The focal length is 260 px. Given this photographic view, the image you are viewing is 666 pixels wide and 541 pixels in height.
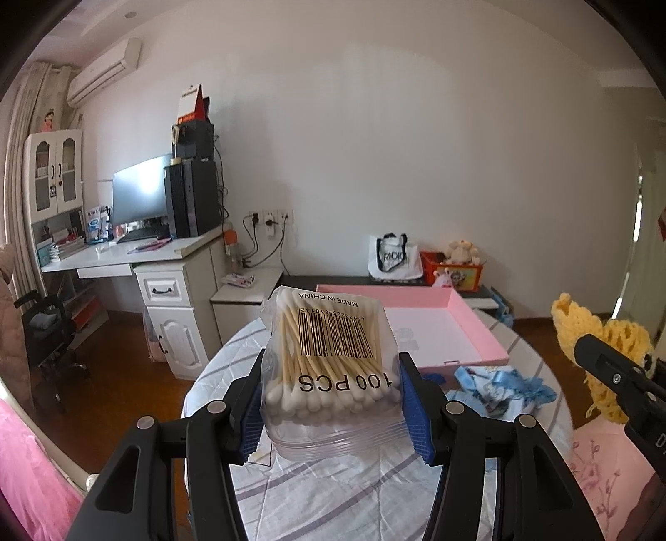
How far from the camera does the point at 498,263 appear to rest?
1797 mm

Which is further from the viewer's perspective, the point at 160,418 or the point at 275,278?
the point at 275,278

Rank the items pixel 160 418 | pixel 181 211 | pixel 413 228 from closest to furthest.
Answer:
pixel 160 418 → pixel 181 211 → pixel 413 228

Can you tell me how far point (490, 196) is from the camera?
1.58 metres

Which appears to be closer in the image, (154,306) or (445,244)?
(154,306)

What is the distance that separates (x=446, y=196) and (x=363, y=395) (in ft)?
5.94

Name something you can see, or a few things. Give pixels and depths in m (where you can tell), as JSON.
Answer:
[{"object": "white desk", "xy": [166, 266], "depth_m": 1.117}, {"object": "blue patterned cloth", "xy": [499, 387]}, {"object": "open pink tray", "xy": [428, 333], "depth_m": 0.514}, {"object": "striped tablecloth", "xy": [333, 490], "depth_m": 0.243}, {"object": "yellow toy", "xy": [573, 324]}]

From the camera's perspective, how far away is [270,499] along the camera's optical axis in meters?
0.23

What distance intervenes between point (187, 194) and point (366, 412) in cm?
151.4

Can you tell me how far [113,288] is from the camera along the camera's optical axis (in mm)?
1843

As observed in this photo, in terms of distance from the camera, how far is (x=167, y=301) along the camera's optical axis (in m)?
1.20

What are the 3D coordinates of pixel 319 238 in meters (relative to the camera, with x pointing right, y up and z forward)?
(-0.116, 0.358, 1.711)

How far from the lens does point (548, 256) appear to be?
5.768 feet

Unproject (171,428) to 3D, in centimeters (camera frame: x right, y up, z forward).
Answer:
(-5.4, -4.5, 6.4)

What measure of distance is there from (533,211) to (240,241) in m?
2.27

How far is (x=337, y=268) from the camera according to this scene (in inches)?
70.88

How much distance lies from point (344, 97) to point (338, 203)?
723 mm

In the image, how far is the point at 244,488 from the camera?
244 millimetres
